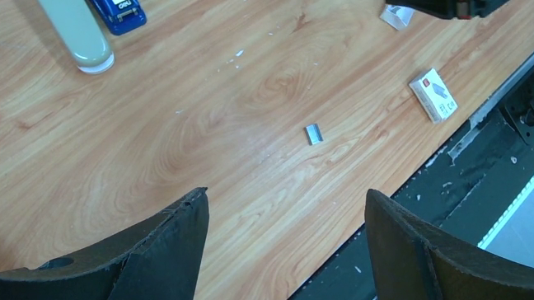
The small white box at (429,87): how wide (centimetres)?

3.4cm.

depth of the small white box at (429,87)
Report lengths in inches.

15.3in.

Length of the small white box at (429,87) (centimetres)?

5.6cm.

